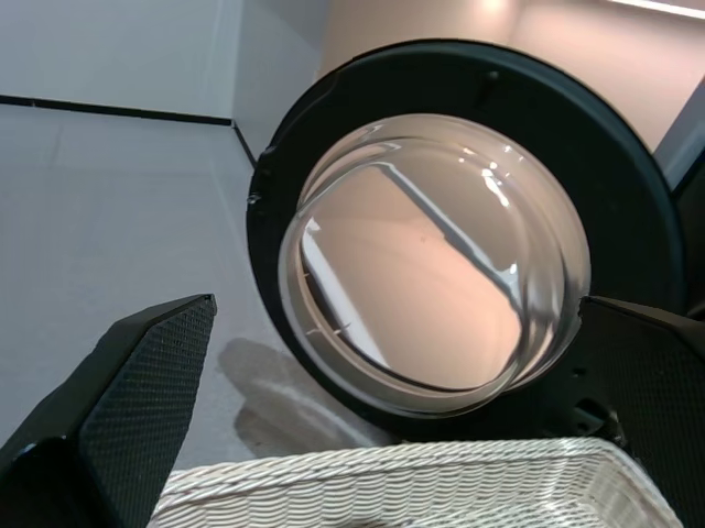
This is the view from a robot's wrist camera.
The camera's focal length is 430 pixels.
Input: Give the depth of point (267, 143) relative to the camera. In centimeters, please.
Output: about 126.3 cm
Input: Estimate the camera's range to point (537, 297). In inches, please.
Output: about 13.7 in
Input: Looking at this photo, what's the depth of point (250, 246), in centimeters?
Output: about 50.7 cm
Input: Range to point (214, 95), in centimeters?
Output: about 150.5 cm
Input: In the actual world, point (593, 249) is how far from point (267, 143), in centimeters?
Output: about 108.5 cm
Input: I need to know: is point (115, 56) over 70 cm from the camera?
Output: yes
